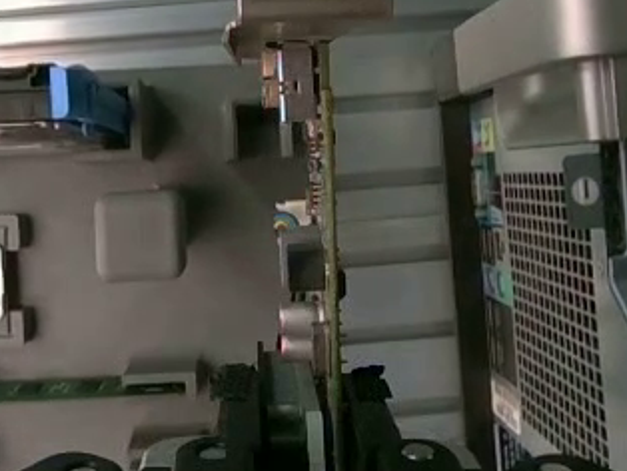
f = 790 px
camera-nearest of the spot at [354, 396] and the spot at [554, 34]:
the spot at [354, 396]
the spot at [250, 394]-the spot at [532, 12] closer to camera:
the spot at [250, 394]
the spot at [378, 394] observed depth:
0.152m
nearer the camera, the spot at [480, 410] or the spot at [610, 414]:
the spot at [610, 414]
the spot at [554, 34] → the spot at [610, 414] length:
0.127m
